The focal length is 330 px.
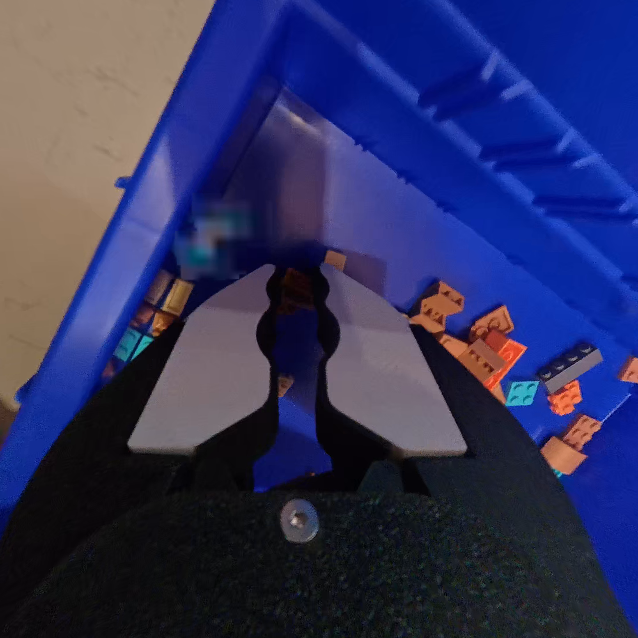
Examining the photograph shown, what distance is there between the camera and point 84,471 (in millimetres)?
59

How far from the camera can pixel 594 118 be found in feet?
0.205

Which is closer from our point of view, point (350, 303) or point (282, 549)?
point (282, 549)

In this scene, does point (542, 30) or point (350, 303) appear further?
point (350, 303)

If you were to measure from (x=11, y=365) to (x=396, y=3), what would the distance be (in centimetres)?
19.4

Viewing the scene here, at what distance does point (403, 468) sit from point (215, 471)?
35 mm

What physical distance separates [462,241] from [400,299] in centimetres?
3.9

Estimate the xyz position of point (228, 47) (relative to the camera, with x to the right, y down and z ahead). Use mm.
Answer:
(-21, -64, 71)

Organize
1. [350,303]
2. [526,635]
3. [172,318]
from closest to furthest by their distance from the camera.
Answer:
1. [526,635]
2. [350,303]
3. [172,318]

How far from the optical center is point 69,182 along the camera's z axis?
118 millimetres

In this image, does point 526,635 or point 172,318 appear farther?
point 172,318

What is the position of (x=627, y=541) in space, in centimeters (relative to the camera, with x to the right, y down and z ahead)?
(16.3, 11.6, 19.7)

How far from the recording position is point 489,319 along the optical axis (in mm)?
173

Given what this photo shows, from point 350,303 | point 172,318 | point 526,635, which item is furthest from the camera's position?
point 172,318

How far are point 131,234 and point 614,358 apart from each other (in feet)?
0.829

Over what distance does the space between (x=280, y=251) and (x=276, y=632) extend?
4.76 inches

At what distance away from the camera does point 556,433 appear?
0.725 ft

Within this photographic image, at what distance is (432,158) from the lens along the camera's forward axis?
109 mm

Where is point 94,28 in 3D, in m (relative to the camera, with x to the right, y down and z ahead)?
(-0.077, -0.100, 0.100)

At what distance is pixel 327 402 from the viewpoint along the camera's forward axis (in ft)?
0.244

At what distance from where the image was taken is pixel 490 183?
105mm

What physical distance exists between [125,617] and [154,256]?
7.5 cm

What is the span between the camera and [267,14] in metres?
0.070
